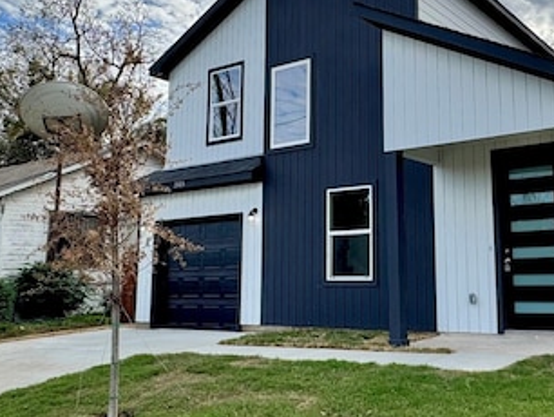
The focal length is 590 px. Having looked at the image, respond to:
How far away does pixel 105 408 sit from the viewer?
551cm

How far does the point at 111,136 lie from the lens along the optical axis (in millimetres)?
5188

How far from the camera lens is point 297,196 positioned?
992 centimetres

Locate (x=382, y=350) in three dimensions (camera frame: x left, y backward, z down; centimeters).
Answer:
(-130, -707, 171)

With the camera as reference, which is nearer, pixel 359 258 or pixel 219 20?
pixel 359 258

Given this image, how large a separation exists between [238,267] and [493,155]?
496 cm

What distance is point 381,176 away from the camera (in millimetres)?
8743

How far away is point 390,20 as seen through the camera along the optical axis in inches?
286

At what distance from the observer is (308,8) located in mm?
10103

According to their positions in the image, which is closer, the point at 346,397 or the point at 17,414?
the point at 346,397

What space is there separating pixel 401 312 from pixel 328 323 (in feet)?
7.42

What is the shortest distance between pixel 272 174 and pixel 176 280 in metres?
2.99

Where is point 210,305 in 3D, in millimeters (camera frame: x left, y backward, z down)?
(1103, -11142, 1727)

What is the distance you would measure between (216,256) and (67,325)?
5.26 m

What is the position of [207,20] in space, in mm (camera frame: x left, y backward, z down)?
(1301, -11791, -3697)

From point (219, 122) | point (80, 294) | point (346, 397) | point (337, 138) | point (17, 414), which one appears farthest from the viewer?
point (80, 294)

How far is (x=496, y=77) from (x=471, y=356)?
3.12m

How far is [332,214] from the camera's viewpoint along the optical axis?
371 inches

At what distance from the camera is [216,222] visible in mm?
11205

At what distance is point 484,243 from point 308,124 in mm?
3636

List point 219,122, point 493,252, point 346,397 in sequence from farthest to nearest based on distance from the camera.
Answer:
1. point 219,122
2. point 493,252
3. point 346,397

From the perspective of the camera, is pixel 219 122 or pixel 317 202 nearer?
pixel 317 202

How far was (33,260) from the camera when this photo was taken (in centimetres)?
1769
